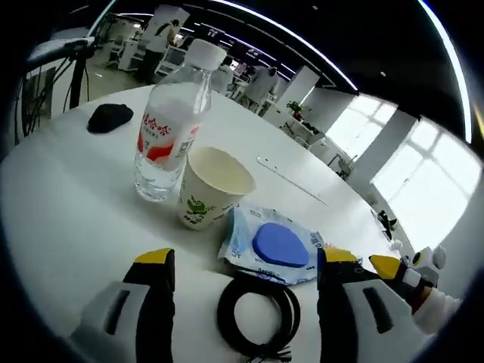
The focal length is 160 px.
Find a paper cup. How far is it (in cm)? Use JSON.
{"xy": [206, 197], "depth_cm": 14.0}
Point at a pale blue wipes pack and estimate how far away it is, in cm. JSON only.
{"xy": [247, 217], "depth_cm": 22.7}
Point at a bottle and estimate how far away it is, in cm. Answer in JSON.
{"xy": [178, 102], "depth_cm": 10.7}
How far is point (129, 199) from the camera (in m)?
0.15
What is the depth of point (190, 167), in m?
0.13
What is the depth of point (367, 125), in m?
2.78
